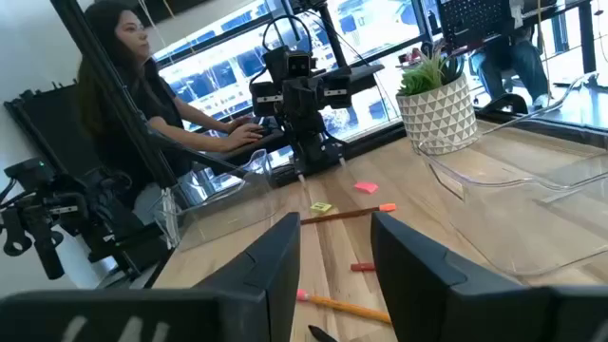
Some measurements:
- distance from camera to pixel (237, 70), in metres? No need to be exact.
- I'd estimate 3.09 metres.
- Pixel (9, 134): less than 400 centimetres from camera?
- yes
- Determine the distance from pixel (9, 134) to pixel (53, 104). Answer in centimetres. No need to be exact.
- 35 centimetres or so.
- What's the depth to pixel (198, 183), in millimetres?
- 773 millimetres from the camera.
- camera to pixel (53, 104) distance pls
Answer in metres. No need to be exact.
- Maybe 2.29 metres.
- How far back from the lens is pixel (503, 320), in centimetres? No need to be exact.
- 4 centimetres from the camera.
